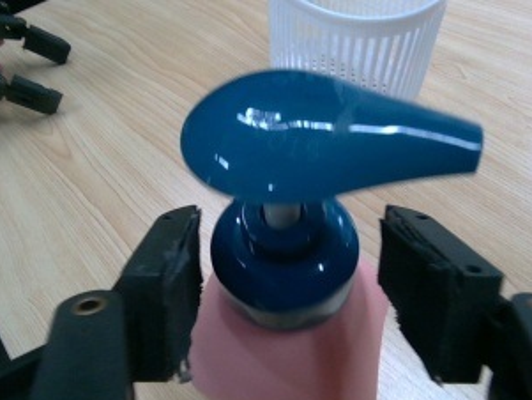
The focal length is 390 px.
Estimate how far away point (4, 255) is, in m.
0.260
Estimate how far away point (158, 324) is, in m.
0.071
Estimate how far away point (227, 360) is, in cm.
11.5
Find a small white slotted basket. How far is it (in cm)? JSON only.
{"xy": [361, 39], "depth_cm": 22.6}
